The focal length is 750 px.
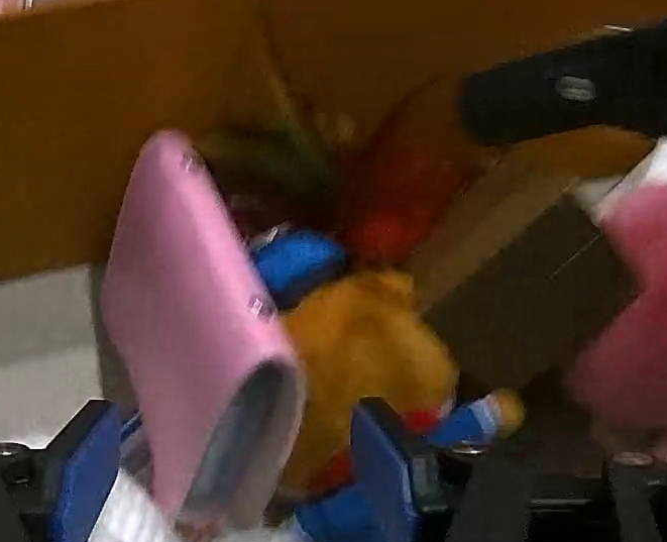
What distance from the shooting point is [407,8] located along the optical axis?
22.0 centimetres

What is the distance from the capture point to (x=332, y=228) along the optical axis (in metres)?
0.239

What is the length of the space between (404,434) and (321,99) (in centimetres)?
14.7

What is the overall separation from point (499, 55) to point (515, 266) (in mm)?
86

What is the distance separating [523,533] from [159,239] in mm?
151

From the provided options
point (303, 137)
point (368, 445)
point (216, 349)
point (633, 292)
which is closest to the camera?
point (368, 445)

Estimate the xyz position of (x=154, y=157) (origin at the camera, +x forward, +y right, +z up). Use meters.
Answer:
(0.223, -0.054, 0.034)

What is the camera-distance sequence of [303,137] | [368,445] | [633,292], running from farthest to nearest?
[303,137], [633,292], [368,445]

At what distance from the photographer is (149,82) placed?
0.710ft

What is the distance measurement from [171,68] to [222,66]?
0.016 m

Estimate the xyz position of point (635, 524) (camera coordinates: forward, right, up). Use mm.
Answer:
(80, 36, -30)

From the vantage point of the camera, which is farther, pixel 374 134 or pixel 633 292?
pixel 374 134

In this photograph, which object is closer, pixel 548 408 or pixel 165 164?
pixel 165 164

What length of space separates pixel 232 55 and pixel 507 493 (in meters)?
0.164

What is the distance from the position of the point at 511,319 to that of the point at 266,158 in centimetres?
9.2

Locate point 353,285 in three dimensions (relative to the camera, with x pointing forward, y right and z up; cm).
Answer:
(21.7, 0.6, -0.4)

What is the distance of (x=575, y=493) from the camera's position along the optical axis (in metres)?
0.096

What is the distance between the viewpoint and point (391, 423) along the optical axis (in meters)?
0.128

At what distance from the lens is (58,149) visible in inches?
8.95

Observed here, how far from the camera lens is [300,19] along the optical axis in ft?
0.699

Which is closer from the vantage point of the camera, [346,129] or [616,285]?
[616,285]

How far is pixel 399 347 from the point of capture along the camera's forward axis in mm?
199

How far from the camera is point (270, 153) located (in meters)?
0.238
